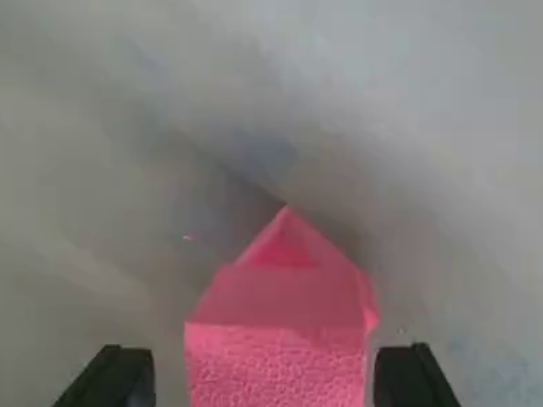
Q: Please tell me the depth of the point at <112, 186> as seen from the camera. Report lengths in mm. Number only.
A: 296
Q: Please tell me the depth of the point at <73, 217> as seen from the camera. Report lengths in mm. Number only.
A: 301
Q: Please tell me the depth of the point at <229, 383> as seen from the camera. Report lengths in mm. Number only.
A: 175
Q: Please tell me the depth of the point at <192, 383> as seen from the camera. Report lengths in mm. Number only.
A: 177
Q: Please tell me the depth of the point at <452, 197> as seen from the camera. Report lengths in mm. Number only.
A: 282
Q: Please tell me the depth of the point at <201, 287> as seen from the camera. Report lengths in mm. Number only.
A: 303
